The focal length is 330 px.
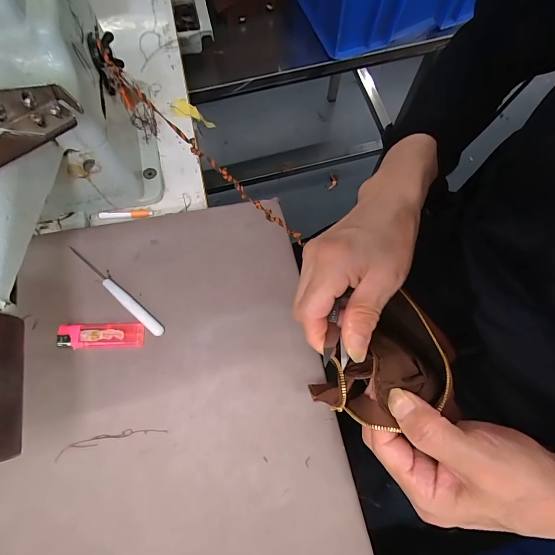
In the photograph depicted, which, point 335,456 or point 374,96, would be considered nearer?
point 335,456

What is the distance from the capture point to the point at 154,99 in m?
0.441

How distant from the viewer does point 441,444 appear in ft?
0.648

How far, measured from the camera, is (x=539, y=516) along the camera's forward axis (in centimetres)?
18.4

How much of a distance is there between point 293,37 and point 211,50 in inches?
8.77

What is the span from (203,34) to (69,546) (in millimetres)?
718

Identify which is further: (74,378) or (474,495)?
(74,378)

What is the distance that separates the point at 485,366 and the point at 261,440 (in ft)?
0.719

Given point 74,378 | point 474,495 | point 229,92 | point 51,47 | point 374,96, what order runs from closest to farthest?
point 474,495
point 51,47
point 74,378
point 229,92
point 374,96

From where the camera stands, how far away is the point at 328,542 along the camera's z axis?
0.905 feet

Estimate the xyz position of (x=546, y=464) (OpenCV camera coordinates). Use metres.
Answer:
(0.157, 0.109, 0.190)

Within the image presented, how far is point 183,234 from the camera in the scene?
1.186ft

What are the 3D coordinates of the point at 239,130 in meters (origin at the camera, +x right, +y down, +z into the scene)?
(-0.163, -0.630, 1.402)

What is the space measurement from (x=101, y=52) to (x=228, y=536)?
1.457ft

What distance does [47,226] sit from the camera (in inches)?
14.84

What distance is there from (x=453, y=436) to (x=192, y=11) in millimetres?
761

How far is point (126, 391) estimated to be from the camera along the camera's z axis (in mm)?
310

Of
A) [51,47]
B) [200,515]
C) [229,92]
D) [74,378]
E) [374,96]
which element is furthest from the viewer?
[374,96]

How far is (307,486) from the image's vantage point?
28.5 cm

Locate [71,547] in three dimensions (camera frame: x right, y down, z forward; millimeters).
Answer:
(-172, 225, 272)

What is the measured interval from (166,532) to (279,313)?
211 mm

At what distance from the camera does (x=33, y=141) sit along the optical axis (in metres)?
0.210
